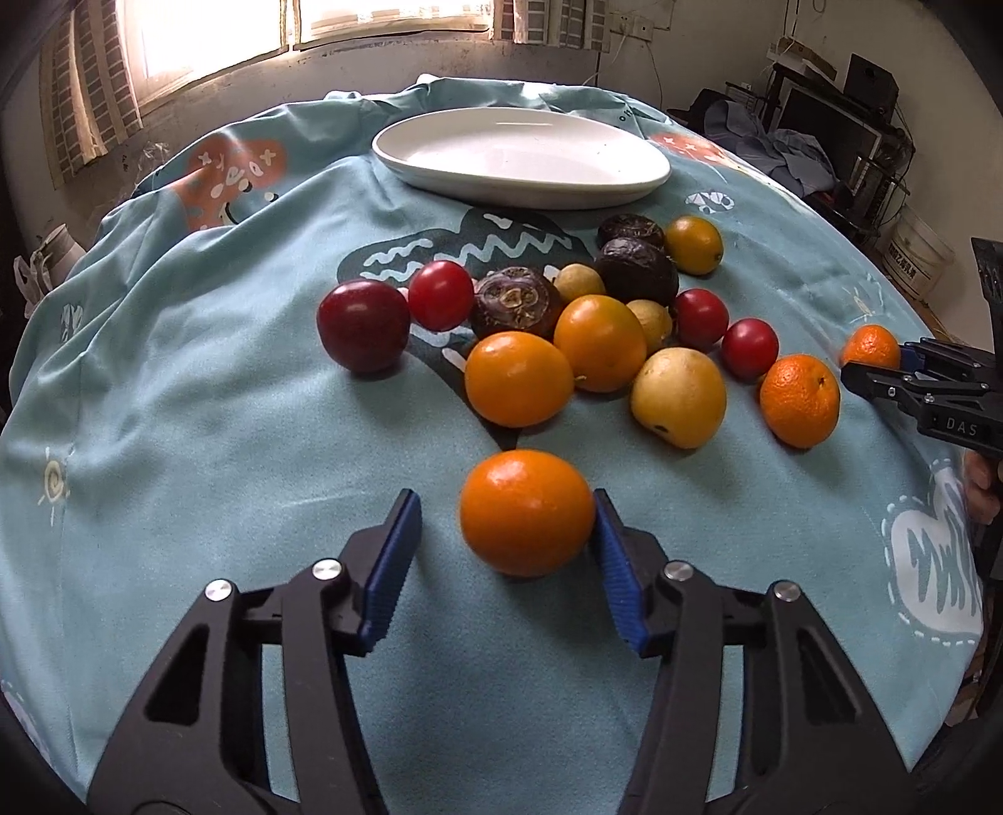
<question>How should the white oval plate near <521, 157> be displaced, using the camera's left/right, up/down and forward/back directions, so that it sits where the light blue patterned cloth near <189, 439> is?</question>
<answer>left: 16 cm / down: 24 cm / back: 18 cm</answer>
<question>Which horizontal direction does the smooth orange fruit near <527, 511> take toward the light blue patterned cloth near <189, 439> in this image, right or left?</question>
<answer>left</answer>
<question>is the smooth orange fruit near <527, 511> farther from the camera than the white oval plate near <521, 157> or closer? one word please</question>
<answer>closer</answer>
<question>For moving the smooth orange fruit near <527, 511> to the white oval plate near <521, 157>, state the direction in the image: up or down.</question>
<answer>up</answer>
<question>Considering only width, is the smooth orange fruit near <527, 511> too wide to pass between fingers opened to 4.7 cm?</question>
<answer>no</answer>
